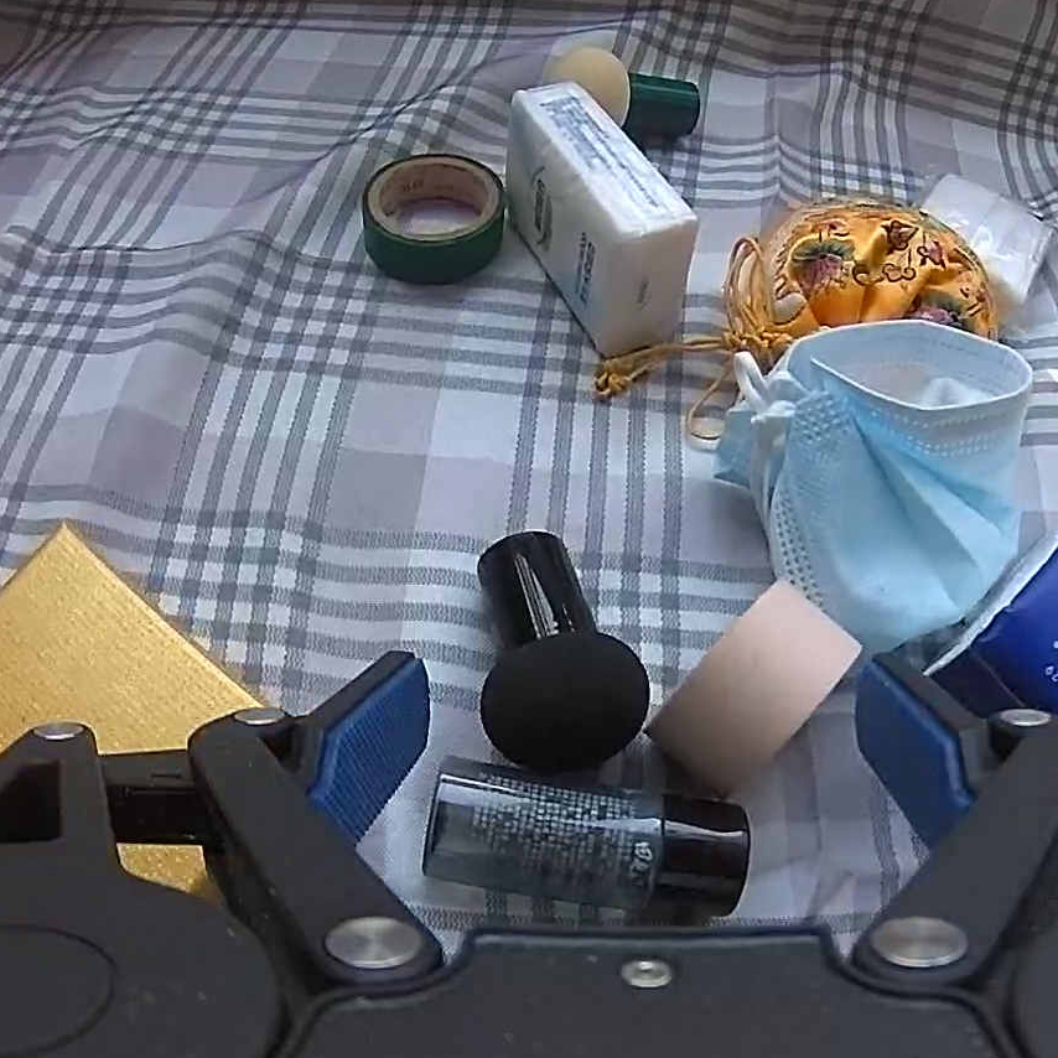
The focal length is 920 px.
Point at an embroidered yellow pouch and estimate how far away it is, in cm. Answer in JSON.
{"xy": [872, 268], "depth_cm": 26.5}
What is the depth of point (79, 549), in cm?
18.5
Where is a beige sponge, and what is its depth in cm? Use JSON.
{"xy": [755, 689], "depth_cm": 18.7}
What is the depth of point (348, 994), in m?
0.054
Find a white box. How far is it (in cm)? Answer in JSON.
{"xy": [600, 212], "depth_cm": 25.2}
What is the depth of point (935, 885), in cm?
6.6
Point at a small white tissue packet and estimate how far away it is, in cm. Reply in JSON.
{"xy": [996, 224], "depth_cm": 31.4}
